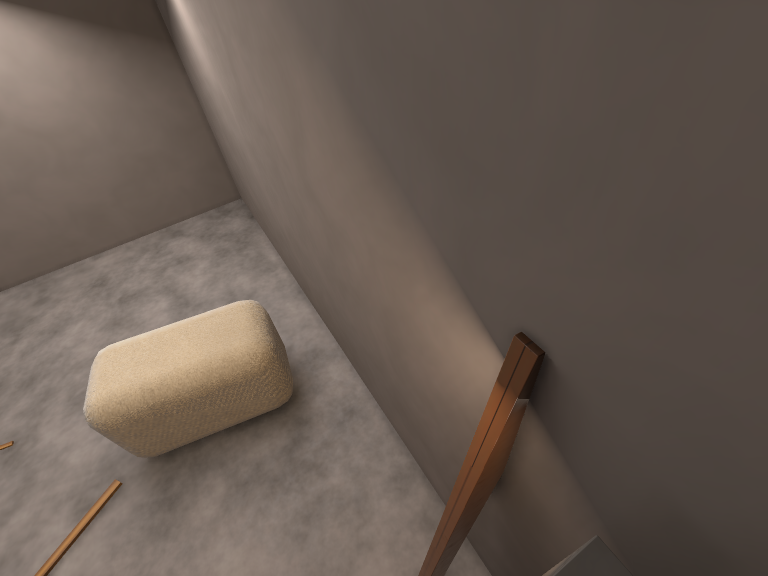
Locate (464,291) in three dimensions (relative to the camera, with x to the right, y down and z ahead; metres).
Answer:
(0.150, 0.007, 0.715)

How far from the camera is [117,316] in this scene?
299.4 cm

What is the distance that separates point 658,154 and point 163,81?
12.353 ft

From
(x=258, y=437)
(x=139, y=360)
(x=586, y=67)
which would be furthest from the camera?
(x=258, y=437)

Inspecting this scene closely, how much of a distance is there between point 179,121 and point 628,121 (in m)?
3.812

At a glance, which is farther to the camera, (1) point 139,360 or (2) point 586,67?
(1) point 139,360

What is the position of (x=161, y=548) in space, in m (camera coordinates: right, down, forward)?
(-1.080, 1.264, 1.860)

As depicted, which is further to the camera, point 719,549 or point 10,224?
point 10,224

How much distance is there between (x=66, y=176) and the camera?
312.6 cm

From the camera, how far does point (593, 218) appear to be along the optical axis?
40.0 cm

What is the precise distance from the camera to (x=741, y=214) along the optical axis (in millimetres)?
287

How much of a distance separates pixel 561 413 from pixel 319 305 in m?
2.045

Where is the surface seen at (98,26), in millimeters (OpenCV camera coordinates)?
(-2026, -1855, 2719)

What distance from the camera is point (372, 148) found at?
77.9 cm

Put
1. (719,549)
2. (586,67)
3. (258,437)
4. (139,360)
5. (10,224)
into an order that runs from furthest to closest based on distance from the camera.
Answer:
(10,224) > (258,437) > (139,360) > (719,549) > (586,67)

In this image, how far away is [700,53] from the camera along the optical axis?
0.265 meters

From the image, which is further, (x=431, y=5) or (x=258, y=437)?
(x=258, y=437)

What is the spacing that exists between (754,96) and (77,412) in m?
3.226

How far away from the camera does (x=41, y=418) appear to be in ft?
7.981

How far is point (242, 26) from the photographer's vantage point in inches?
46.61

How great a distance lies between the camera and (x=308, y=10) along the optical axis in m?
0.749

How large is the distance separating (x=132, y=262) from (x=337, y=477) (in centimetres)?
277.1

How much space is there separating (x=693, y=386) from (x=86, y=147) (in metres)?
4.014
